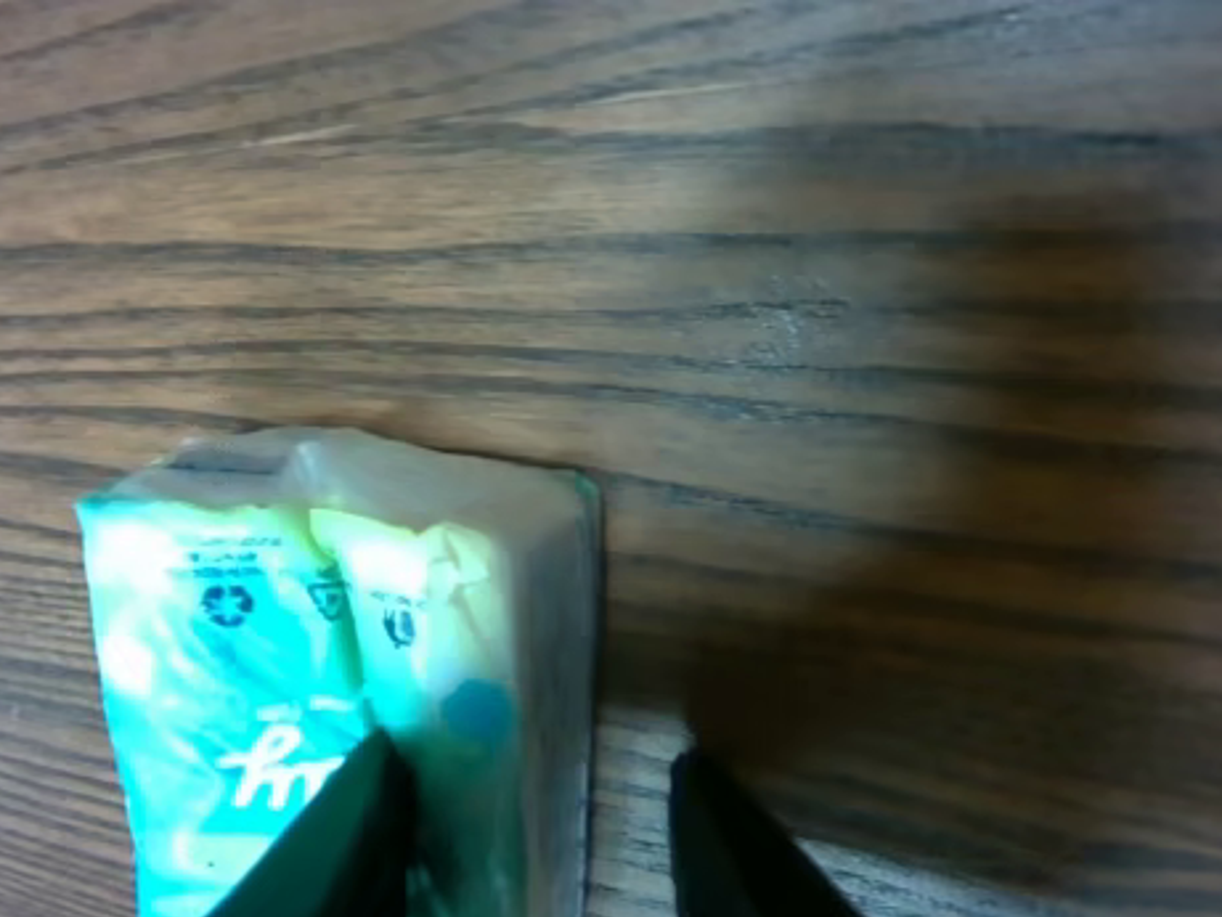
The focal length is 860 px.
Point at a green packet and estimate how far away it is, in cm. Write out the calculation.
Pixel: (343, 579)
Endpoints: (104, 691), (589, 691)
Span in pixels = 589 - 104 = 485 px
Physical span ~ 5.4 cm
Distance from the camera = focal length * physical span / span in pixels = 860 * 5.4 / 485 = 9.6 cm
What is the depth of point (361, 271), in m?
0.10
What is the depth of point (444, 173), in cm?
9.2
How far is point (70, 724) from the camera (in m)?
0.14
